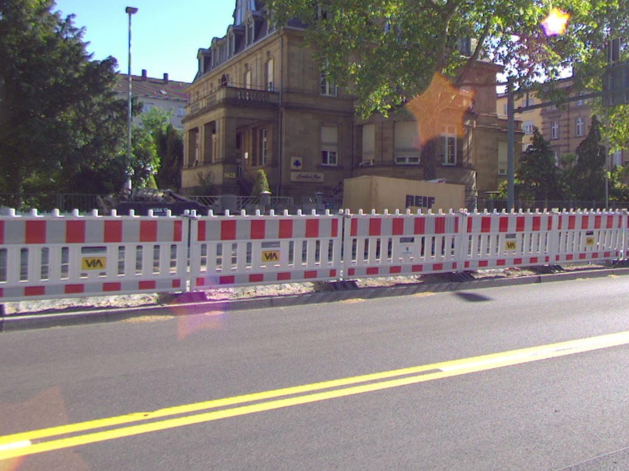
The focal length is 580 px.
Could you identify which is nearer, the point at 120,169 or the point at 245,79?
the point at 120,169

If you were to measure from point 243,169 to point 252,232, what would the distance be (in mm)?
30282

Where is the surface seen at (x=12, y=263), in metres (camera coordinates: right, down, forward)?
(-8.18, 0.69, 16.41)

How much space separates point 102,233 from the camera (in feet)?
22.7

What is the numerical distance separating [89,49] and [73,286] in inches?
803

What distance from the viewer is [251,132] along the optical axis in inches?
1443

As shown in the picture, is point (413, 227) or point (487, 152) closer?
point (413, 227)

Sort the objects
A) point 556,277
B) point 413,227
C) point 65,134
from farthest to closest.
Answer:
point 65,134, point 556,277, point 413,227

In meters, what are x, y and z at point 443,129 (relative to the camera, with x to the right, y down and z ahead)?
(7.54, -5.95, 33.05)

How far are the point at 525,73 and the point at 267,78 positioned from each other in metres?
17.0

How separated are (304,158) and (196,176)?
624 cm

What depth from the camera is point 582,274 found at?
1029 centimetres

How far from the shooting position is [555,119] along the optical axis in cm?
6759

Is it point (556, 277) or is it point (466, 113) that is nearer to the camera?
point (556, 277)

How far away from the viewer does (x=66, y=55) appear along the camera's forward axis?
68.8 feet

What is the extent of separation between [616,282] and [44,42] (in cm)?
2022

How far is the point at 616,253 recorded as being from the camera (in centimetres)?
1162

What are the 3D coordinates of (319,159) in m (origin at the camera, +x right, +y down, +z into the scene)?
(0.33, -4.40, 34.40)

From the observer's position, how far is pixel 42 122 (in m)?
21.6

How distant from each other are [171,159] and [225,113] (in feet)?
58.8

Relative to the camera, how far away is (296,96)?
3318 centimetres

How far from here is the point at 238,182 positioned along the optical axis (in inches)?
1460

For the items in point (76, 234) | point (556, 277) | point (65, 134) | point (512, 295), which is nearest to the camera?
point (76, 234)
